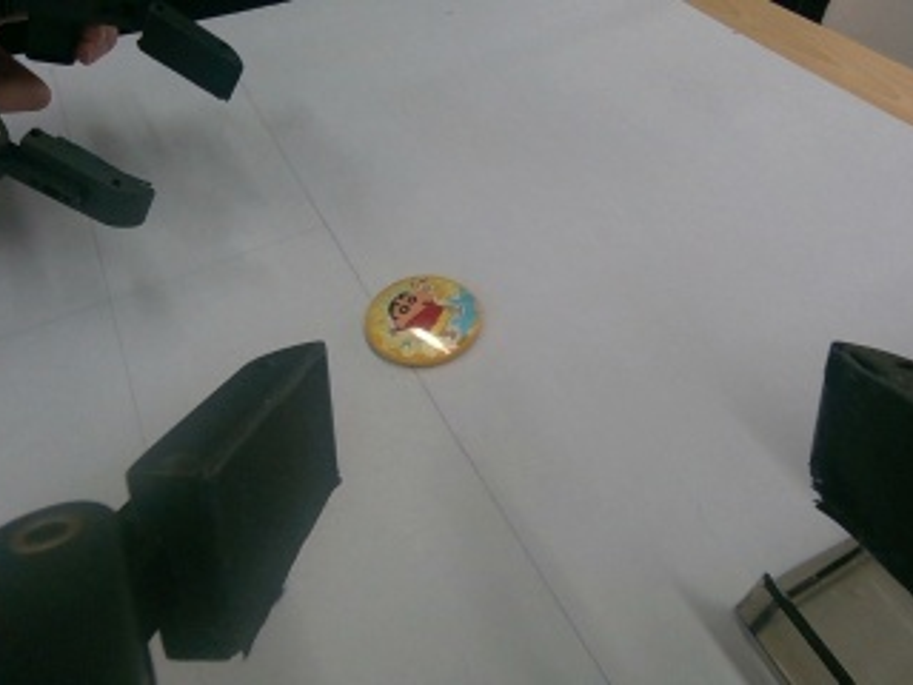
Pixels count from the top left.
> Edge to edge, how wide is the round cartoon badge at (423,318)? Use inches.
Roughly 1.7 inches.
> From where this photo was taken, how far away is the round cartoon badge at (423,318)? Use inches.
Roughly 9.3 inches.
